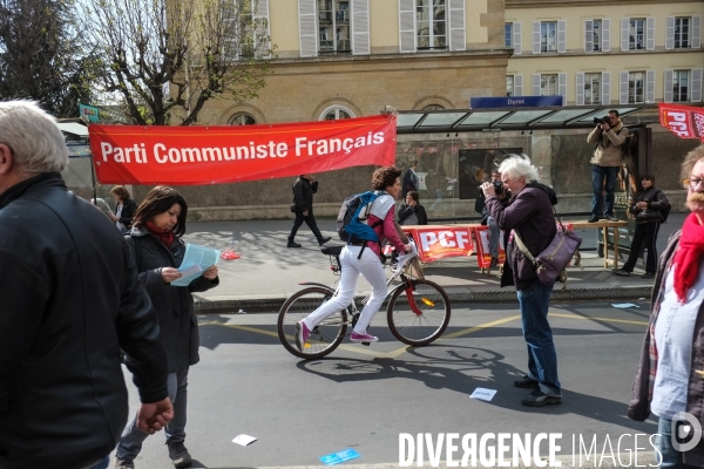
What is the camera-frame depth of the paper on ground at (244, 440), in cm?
413.9
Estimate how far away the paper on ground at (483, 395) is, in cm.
487.7
